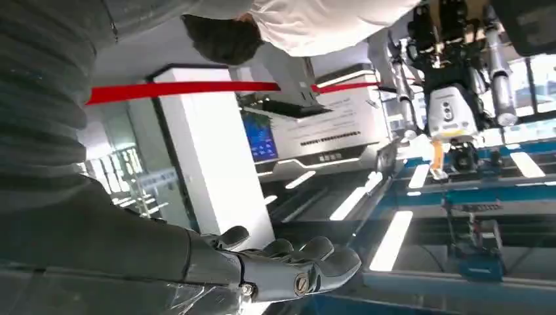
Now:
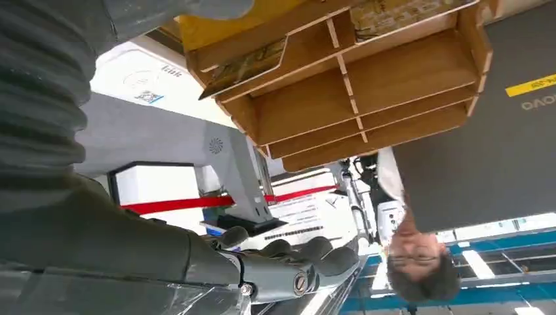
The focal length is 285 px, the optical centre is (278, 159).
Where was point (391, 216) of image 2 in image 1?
[445, 104]
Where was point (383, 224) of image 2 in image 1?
[436, 114]
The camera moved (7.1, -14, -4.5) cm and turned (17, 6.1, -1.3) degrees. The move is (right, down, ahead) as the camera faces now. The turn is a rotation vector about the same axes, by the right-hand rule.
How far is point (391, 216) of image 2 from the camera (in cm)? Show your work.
In image 1: (445, 104)
Lens distortion: small
Corrected for the turn = (445, 104) rotated by (-17, -6.1, 1.3) degrees = (405, 193)
Disparity in y = 193 - 216 = -23 px
Pixels from centre = 193 - 159 = 34 px
Depth = (focal length · move down - pixels from centre · move ahead) / disparity = (285 · (-14) - 34 · (-4.5)) / (-23) = (-3990 - (-153)) / (-23) = -3837 / (-23) = 166.8 cm
